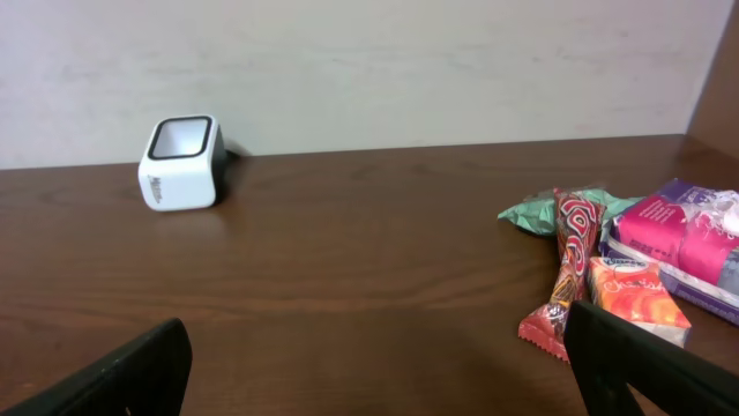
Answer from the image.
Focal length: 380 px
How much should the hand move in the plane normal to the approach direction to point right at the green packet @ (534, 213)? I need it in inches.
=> right by 6.8 / down by 3.8
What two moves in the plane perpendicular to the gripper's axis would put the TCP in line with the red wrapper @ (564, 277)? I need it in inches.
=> right by 6.2 / down by 4.2
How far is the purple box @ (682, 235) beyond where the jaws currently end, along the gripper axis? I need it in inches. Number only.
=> 8.0
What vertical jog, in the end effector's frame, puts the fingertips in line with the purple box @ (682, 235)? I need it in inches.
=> down by 3.1
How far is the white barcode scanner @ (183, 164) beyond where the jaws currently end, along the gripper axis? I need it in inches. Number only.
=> 13.4
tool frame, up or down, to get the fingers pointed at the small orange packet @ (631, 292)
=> down
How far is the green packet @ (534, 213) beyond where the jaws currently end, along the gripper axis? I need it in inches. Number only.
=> 11.0
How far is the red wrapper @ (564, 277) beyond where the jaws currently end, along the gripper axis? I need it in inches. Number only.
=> 7.1
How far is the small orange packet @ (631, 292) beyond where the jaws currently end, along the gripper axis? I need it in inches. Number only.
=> 6.4
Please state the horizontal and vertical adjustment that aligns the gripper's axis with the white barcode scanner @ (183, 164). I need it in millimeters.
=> left by 215 / down by 64
